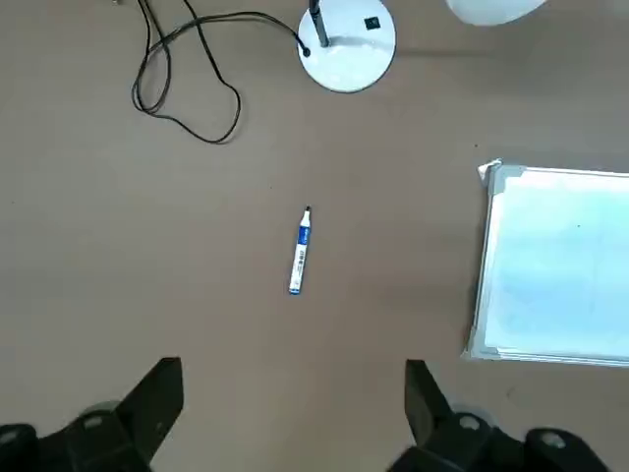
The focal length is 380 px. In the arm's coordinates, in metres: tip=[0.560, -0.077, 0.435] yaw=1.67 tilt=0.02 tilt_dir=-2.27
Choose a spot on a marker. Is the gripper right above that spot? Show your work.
Marker: at (300, 254)
Spot straight below the gripper: (320, 243)
Offset right in the image ≈ -0.031 m
Offset up in the image ≈ -0.015 m
Image right, in the arm's axes = (cos(yaw), sin(yaw)) = (cos(1.67), sin(1.67)) = (-0.099, 0.995)
Image up, in the arm's axes = (-sin(yaw), cos(yaw)) = (-0.995, -0.099)
Move = offset right * image right + offset up * image up = -0.031 * (-0.099, 0.995) + (-0.015) * (-0.995, -0.099) = (0.018, -0.029) m
Target = tip + move = (0.560, -0.077) + (0.018, -0.029) = (0.578, -0.106) m
Length of the move = sqrt(0.018^2 + (-0.029)^2) = 0.034 m
Lined up (within 0.02 m)? 0.034 >= 0.02, so no
